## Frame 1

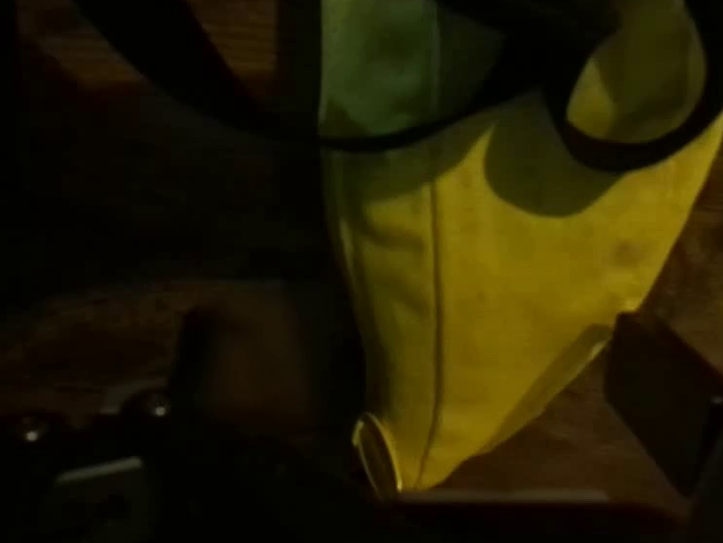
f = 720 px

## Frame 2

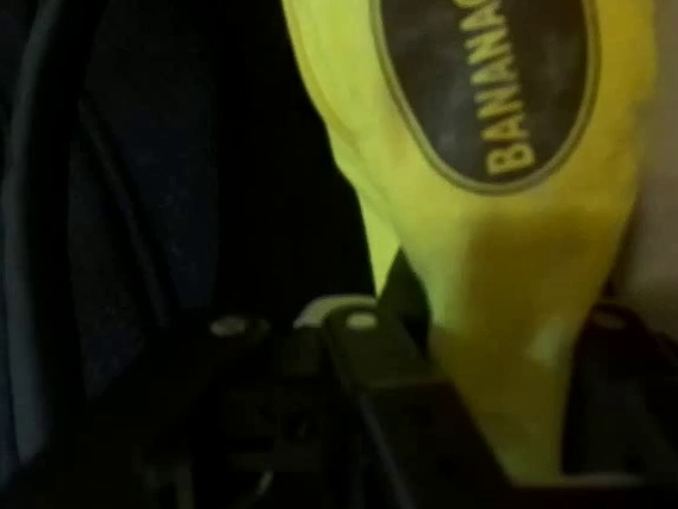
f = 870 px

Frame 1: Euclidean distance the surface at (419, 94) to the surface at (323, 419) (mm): 107
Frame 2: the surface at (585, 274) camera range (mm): 128
